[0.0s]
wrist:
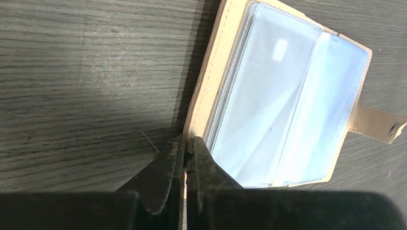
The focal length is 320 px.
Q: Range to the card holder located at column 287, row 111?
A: 0.182 meters
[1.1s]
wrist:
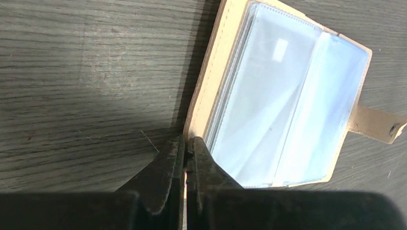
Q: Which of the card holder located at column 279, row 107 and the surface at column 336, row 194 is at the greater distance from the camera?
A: the card holder located at column 279, row 107
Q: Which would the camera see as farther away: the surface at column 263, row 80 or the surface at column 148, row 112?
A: the surface at column 263, row 80
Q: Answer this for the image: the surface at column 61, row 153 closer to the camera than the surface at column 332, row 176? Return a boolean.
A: true
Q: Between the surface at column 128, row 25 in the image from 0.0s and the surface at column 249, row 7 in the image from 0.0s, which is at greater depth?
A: the surface at column 249, row 7 in the image from 0.0s
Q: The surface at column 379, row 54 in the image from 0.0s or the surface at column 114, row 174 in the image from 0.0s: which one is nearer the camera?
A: the surface at column 114, row 174 in the image from 0.0s
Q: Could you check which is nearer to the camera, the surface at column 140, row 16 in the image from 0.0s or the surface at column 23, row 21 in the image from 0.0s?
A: the surface at column 23, row 21 in the image from 0.0s
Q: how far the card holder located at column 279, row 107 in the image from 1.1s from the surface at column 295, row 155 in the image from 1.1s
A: 0.041 meters
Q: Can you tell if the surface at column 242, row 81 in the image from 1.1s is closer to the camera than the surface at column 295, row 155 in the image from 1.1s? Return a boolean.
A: true
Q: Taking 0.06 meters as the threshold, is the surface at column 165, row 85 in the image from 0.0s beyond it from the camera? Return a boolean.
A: true
